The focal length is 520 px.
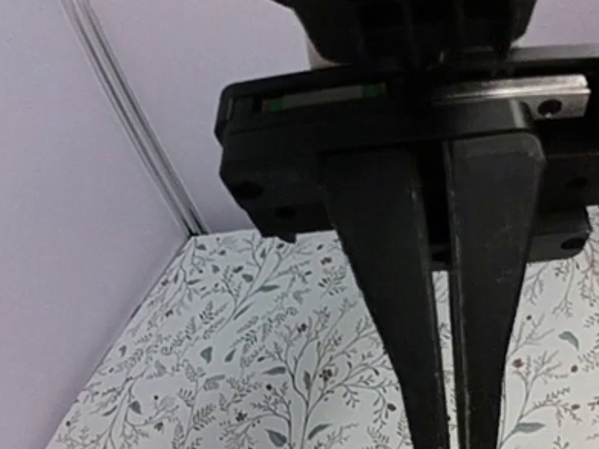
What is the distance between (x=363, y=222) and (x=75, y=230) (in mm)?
749

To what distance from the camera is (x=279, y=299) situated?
2.291ft

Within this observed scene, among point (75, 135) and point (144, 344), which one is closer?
point (144, 344)

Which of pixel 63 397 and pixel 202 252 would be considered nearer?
pixel 63 397

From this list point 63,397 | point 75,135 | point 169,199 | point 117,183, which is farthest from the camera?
point 169,199

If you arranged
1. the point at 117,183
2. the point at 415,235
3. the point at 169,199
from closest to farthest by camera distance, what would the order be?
the point at 415,235 < the point at 117,183 < the point at 169,199

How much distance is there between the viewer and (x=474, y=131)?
103mm

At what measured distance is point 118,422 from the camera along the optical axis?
0.614 meters

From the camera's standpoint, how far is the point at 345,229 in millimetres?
105

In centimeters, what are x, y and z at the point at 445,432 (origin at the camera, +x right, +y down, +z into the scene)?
(2.8, 4.1, 9.4)

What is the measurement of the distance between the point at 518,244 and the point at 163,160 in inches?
35.27

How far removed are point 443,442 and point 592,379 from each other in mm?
409

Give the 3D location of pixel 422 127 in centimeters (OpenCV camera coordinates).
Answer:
(2.6, -2.1, 10.7)

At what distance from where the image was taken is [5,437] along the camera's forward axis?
1.929 feet

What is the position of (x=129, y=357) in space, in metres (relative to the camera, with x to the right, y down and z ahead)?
(-0.250, 0.191, 0.720)

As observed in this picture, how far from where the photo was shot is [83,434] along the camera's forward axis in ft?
2.030

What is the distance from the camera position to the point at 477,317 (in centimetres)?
9.6

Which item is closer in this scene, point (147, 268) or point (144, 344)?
point (144, 344)

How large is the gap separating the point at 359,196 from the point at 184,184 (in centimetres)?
89.4

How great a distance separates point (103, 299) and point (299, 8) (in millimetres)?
795

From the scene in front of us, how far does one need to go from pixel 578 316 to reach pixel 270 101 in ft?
1.553

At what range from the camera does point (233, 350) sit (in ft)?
2.125

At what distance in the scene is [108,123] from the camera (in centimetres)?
85.1
